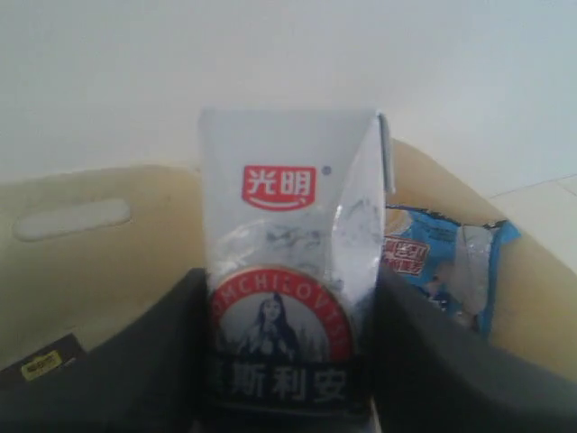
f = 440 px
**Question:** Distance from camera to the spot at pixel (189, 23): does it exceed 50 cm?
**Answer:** No.

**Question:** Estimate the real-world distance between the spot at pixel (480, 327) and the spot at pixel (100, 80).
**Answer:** A straight line from the spot at pixel (480, 327) to the spot at pixel (100, 80) would be 30.2 cm long.

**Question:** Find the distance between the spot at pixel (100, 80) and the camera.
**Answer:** The depth of the spot at pixel (100, 80) is 25.0 cm.

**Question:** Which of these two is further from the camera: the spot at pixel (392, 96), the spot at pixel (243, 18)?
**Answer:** Of the two, the spot at pixel (392, 96) and the spot at pixel (243, 18), the farther is the spot at pixel (392, 96).

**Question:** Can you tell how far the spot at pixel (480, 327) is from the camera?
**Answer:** The distance from the camera to the spot at pixel (480, 327) is 32.5 cm.

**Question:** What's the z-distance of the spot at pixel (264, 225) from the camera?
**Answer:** The z-distance from the camera to the spot at pixel (264, 225) is 10.1 cm.

